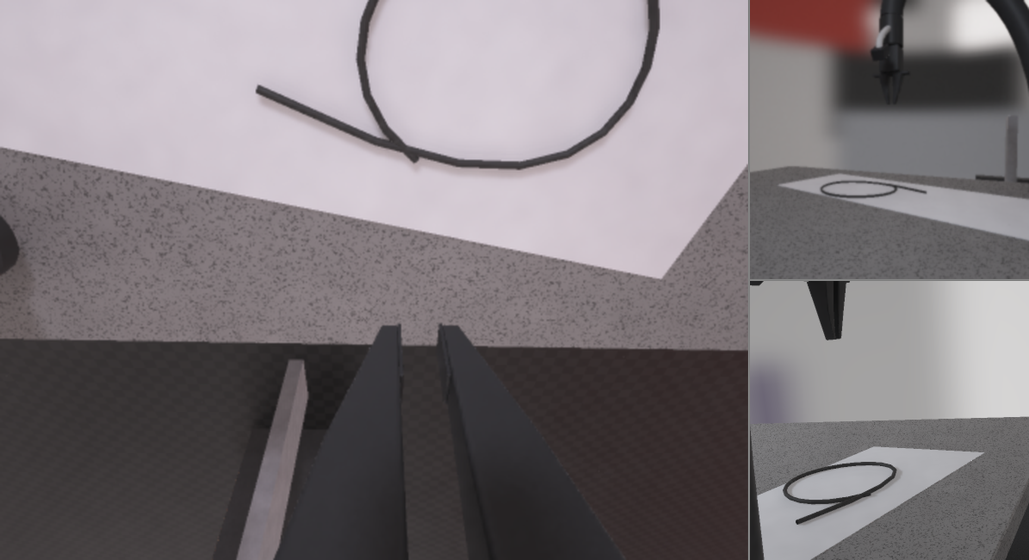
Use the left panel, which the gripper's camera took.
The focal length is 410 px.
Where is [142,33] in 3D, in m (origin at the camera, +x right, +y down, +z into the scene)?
(-0.146, -0.155, 0.259)

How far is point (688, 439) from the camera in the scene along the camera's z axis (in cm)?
204.7

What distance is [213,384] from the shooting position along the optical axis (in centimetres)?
187.5

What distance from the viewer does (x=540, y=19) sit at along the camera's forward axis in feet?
0.804

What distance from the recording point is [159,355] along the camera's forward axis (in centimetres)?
177.0

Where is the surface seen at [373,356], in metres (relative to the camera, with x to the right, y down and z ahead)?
(0.000, 0.019, 0.104)

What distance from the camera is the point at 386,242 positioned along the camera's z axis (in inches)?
13.56

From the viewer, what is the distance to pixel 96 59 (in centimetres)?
26.8

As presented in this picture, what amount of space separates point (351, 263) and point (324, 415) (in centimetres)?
177.7

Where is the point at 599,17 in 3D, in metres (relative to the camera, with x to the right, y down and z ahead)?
(0.139, -0.163, 0.243)

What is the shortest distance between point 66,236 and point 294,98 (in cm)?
23.2

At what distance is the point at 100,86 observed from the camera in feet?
0.910

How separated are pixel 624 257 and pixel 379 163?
228 mm

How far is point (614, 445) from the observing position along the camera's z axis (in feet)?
6.879

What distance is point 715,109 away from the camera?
0.272 meters
